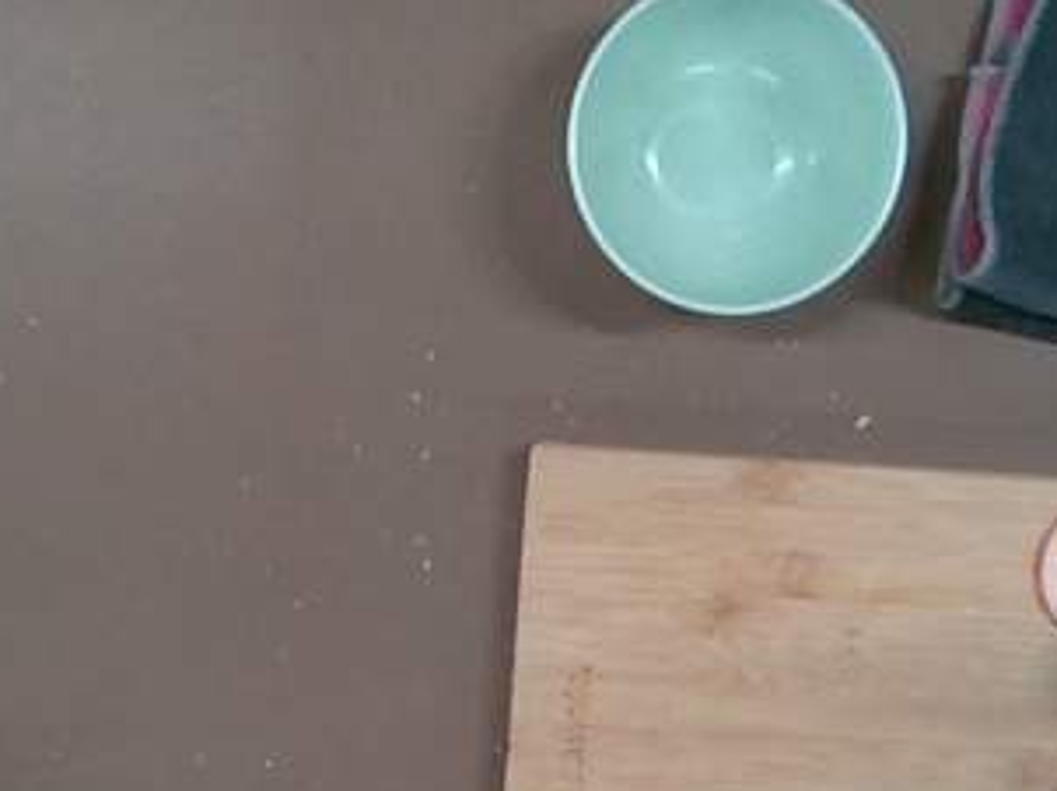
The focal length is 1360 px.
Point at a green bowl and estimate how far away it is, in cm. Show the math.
Pixel: (736, 106)
Edges: (568, 141), (904, 141)
Size in the image = 904 - 568 = 336 px
Physical size ≈ 11.8 cm
Depth = focal length × physical size / size in the image = 1360 × 11.8 / 336 = 47.8 cm
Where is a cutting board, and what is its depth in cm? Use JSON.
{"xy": [799, 694], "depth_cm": 54.6}
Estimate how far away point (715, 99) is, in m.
0.507
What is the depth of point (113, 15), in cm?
52.5
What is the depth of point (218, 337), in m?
0.543
